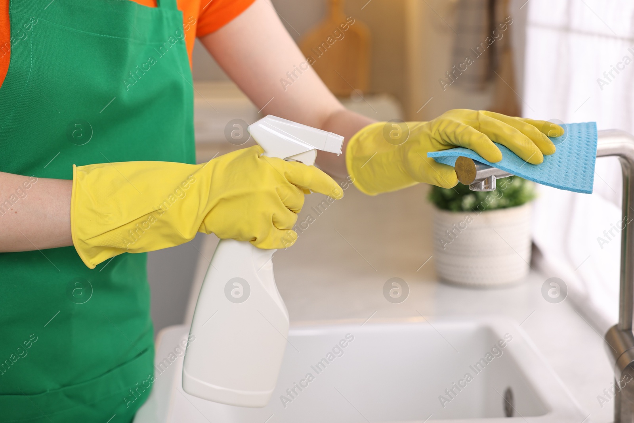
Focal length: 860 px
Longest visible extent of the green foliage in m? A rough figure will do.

It measures roughly 0.16 meters.

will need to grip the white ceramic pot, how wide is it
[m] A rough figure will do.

Just about 0.15 meters.

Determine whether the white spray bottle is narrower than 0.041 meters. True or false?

false

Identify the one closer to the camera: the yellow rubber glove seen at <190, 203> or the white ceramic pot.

I'd say the yellow rubber glove.

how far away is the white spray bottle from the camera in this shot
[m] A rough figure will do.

The camera is 0.78 meters from the white spray bottle.

